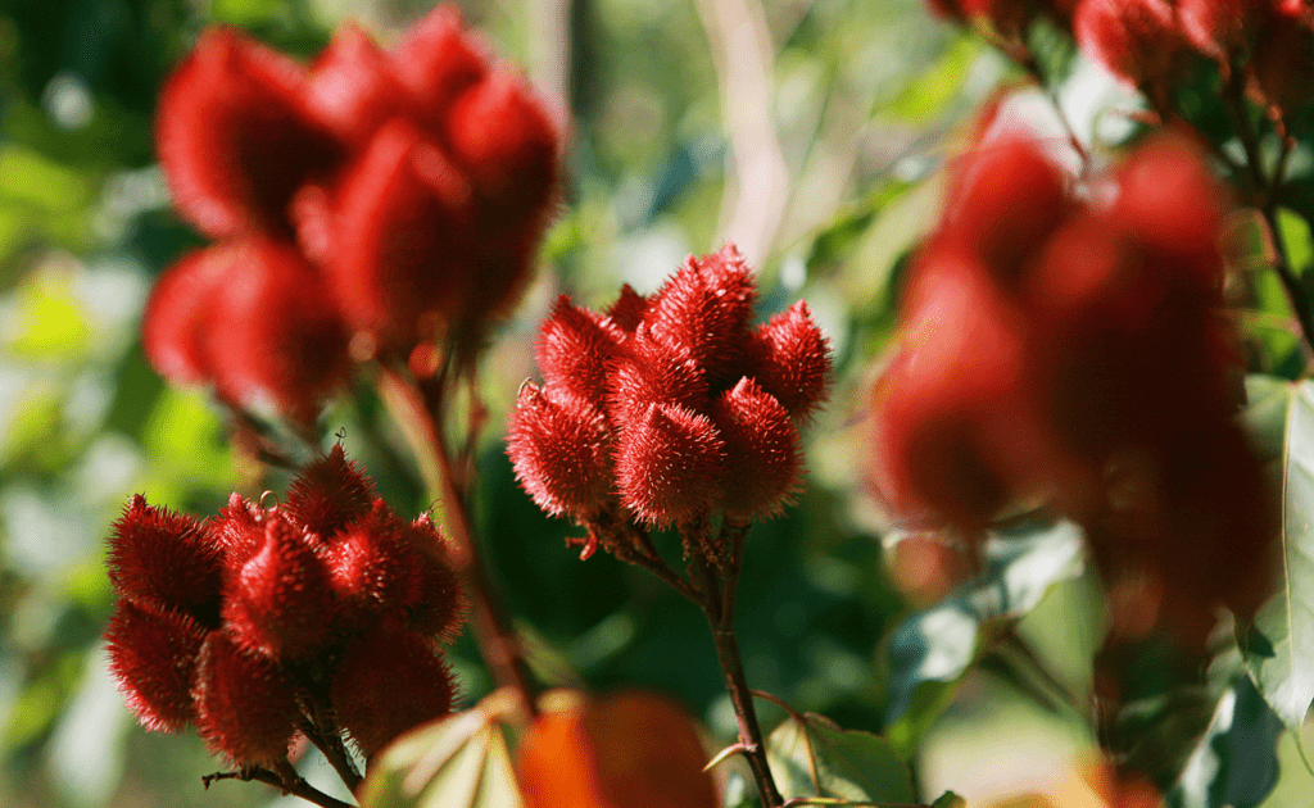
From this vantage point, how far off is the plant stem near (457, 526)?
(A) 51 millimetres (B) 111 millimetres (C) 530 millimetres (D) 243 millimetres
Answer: (D) 243 millimetres
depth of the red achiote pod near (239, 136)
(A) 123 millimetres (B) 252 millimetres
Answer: (B) 252 millimetres
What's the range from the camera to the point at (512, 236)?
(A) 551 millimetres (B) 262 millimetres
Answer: (B) 262 millimetres
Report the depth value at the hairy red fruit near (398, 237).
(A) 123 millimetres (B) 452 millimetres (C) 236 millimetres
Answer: (C) 236 millimetres
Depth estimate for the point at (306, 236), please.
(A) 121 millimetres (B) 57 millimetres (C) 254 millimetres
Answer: (C) 254 millimetres
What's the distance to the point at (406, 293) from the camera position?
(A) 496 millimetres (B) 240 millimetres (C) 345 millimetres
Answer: (B) 240 millimetres
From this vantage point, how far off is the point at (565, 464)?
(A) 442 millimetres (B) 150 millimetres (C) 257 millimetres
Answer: (C) 257 millimetres
